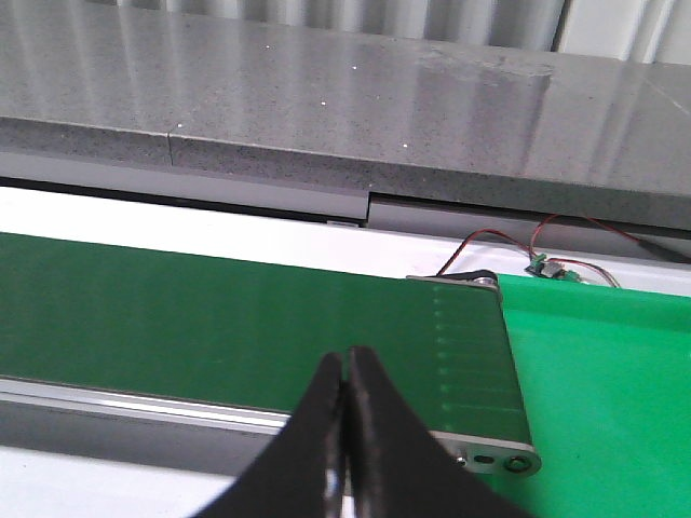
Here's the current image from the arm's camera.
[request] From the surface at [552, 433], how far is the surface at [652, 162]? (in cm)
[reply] 36.6
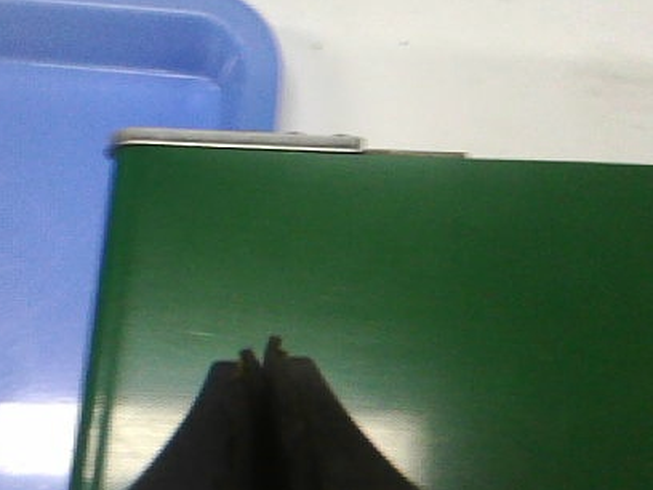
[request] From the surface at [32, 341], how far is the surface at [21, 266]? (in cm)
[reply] 2.8
